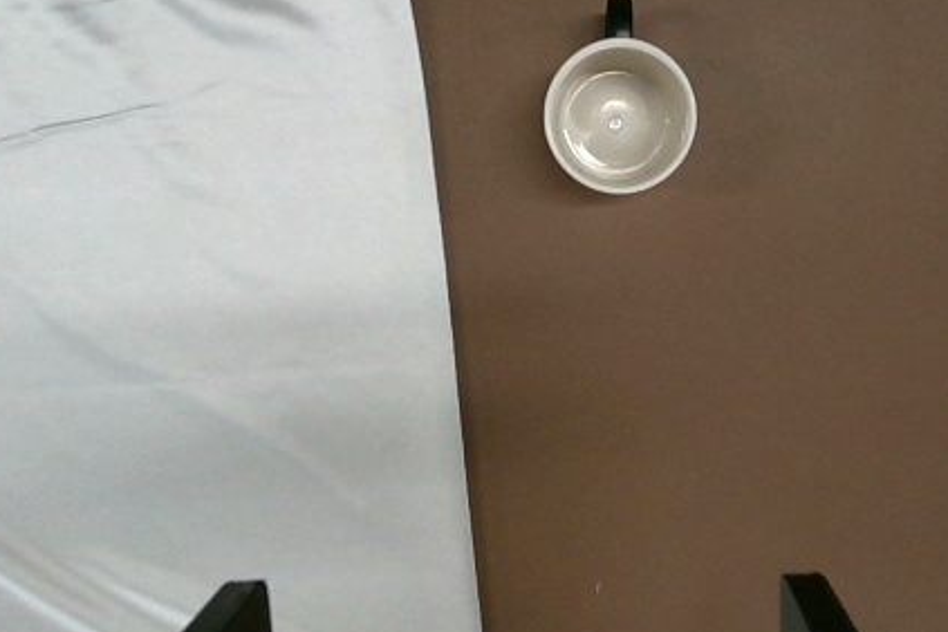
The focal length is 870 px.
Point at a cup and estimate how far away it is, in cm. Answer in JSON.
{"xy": [621, 97], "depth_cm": 61.2}
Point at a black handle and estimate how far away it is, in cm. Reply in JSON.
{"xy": [617, 7], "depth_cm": 57.6}
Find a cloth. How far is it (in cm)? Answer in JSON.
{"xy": [160, 361], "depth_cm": 64.1}
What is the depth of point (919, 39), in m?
0.608
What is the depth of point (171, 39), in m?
0.612
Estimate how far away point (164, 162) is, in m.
0.623
